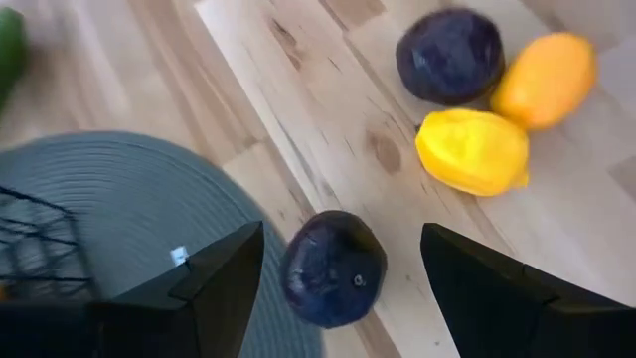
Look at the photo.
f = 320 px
Prompt: Distance-wise, which is closer to the fingertips: the black basket seen at (45,272) or the dark purple plum seen at (449,51)?
Response: The dark purple plum

Prompt: Lateral offset direction of the orange-yellow fruit seen at (542,90) relative to the TCP: left or right?
Response: Right

Prompt: From the fingertips, how far forward (along the gripper axis) is the orange-yellow fruit seen at (542,90) (mm)?
Response: 100 mm

Prompt: My camera shows the orange-yellow fruit seen at (542,90); should I move up or down in this frame to point straight at it?
Response: Up

